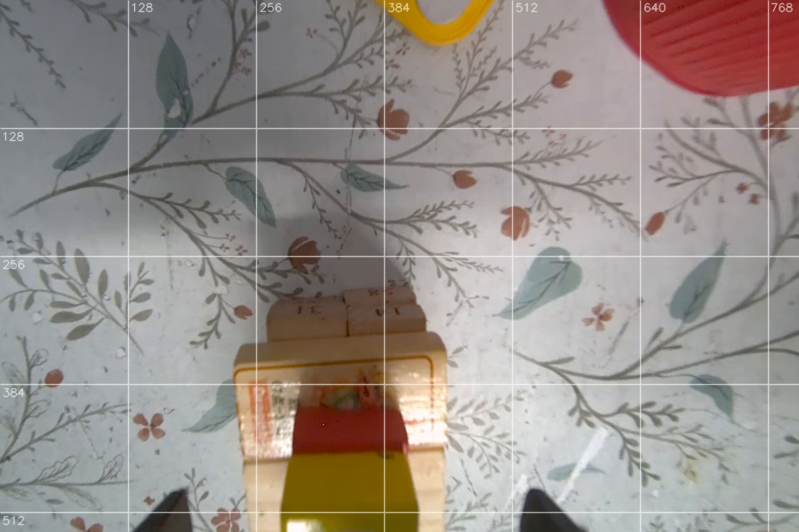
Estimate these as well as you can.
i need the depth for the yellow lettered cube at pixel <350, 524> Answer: 91 millimetres from the camera.
